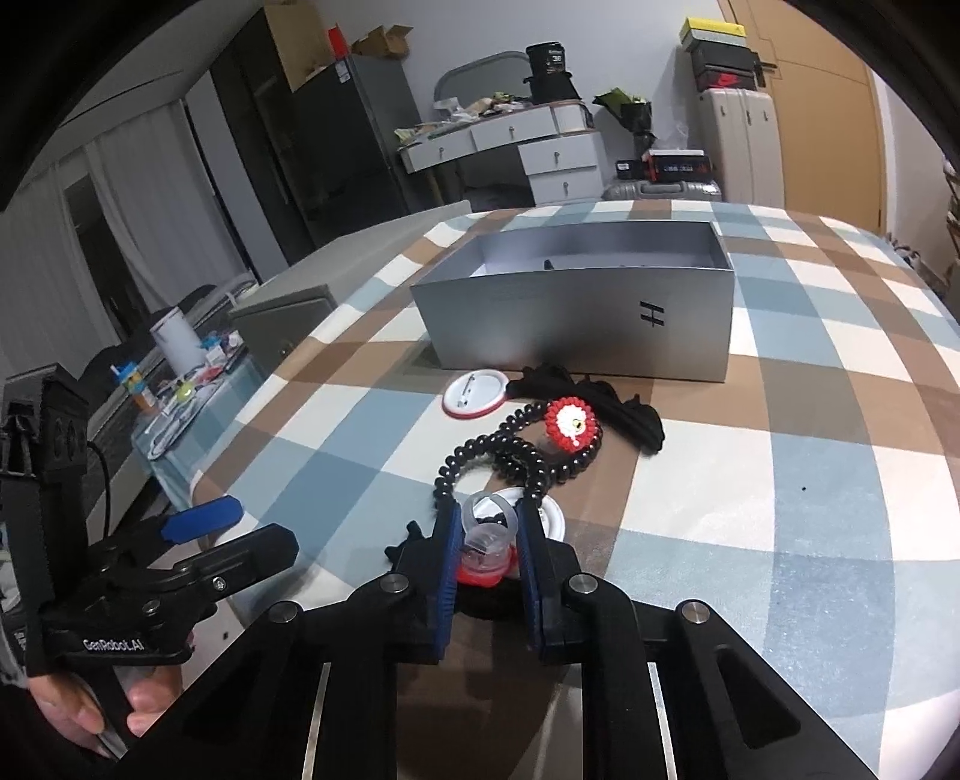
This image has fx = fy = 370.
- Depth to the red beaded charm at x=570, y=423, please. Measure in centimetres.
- 14.9 centimetres.
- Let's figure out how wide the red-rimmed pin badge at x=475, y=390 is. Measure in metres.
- 0.040 metres.
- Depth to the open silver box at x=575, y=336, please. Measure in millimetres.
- 190 millimetres.
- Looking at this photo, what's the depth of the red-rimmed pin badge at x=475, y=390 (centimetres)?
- 21.7 centimetres.
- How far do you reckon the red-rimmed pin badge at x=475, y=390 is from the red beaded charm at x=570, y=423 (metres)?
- 0.082 metres.
